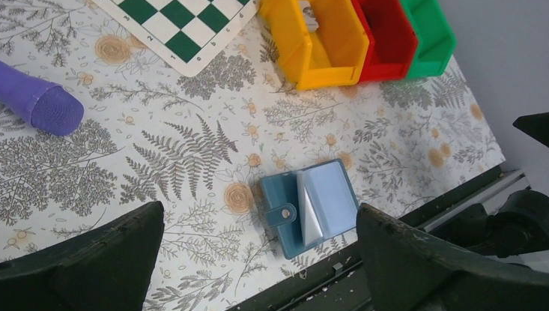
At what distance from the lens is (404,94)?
2.063ft

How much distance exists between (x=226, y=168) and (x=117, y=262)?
1.011 feet

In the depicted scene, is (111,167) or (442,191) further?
(442,191)

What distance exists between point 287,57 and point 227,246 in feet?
0.925

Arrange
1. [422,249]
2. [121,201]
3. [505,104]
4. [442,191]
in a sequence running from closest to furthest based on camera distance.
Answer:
1. [422,249]
2. [121,201]
3. [442,191]
4. [505,104]

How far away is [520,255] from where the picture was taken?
0.457 metres

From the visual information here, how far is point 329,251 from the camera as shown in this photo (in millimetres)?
435

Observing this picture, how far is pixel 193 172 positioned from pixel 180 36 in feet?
0.630

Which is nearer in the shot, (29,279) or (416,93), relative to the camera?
(29,279)

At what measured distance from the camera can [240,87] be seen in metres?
0.456

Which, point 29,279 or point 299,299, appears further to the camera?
point 299,299

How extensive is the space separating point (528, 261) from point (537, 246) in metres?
0.033

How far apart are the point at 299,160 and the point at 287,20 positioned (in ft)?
0.657

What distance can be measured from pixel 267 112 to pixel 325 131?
0.330ft

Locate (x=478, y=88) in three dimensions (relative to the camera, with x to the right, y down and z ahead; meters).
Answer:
(0.471, -0.154, 0.765)

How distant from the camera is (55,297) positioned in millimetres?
69

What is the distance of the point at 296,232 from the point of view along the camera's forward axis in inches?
15.59

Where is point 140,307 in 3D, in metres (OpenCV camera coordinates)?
(-0.051, 0.058, 0.117)

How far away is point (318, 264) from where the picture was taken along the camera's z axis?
42.6 cm

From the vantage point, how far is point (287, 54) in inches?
18.88

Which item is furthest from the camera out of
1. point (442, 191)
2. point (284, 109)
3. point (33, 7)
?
point (442, 191)

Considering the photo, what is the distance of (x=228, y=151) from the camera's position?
41.4cm

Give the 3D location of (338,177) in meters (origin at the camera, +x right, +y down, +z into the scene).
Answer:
(0.092, 0.033, 0.469)
